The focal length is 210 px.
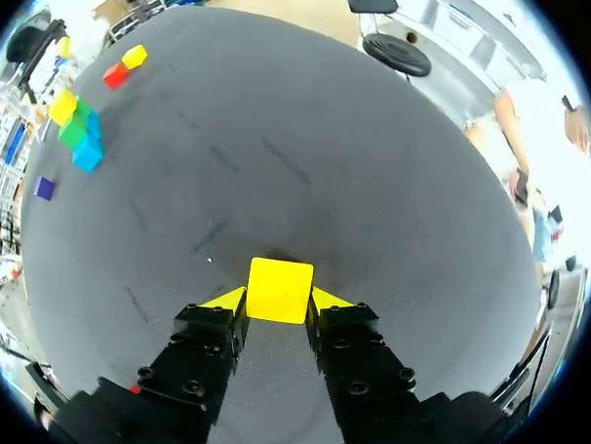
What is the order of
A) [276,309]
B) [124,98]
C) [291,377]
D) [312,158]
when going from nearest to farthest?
1. [276,309]
2. [291,377]
3. [312,158]
4. [124,98]

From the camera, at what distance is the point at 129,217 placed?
0.132 metres

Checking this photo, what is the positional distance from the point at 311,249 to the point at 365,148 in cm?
8.7

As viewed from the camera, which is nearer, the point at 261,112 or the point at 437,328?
the point at 437,328

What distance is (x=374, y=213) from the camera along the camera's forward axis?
135 millimetres

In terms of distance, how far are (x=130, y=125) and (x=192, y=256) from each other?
0.578ft

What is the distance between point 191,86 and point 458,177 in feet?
0.932

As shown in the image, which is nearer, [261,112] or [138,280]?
[138,280]

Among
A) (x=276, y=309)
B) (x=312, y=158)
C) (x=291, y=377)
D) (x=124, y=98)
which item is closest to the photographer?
(x=276, y=309)

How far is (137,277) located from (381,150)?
218 mm

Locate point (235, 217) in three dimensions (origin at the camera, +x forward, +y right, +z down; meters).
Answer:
(0.134, -0.040, -0.003)

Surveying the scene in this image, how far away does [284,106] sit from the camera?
155mm

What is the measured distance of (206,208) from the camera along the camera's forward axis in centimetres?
13.5

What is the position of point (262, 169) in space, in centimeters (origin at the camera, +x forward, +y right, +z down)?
(14.1, -2.3, -3.7)

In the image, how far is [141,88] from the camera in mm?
171

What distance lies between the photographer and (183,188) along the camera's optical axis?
13.8 cm

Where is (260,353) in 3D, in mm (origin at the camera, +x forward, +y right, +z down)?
(113, -21, 86)

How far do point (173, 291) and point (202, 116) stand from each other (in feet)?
0.486

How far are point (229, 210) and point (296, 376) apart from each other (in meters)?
0.123

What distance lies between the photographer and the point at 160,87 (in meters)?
0.168

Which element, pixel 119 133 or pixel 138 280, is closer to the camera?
pixel 138 280

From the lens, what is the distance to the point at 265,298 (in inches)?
3.57

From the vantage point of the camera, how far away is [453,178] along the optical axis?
0.143 metres
